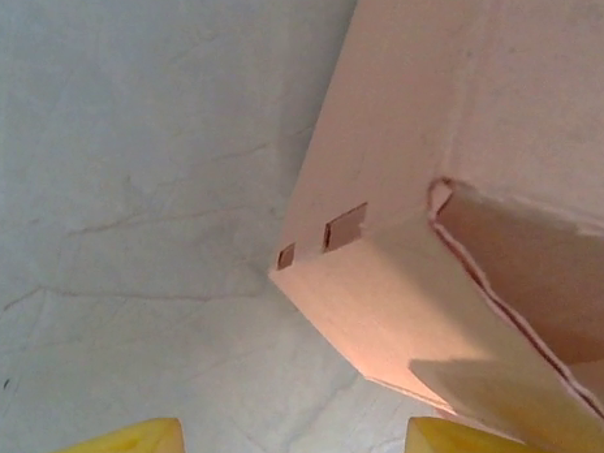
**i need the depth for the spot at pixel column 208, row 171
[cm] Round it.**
15 cm.

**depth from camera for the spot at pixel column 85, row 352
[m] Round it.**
0.14 m.

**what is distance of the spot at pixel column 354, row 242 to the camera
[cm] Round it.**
7 cm.

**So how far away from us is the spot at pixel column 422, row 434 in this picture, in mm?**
81 mm.

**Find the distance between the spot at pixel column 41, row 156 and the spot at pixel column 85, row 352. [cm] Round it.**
5 cm.

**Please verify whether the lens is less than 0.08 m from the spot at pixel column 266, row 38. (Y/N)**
N.

